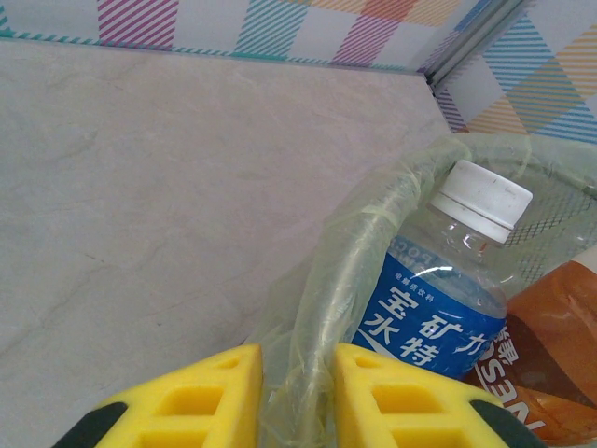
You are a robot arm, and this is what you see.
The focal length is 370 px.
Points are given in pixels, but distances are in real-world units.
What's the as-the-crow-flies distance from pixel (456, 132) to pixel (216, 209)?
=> The distance is about 0.552 m.
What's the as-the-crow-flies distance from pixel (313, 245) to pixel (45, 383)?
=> The distance is about 0.288 m.
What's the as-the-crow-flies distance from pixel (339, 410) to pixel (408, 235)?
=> The distance is about 0.077 m.
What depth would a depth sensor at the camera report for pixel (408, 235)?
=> Depth: 0.138 m.
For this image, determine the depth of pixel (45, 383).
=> It's 0.288 m away.
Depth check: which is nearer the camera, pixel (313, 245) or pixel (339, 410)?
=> Pixel (339, 410), it seems.
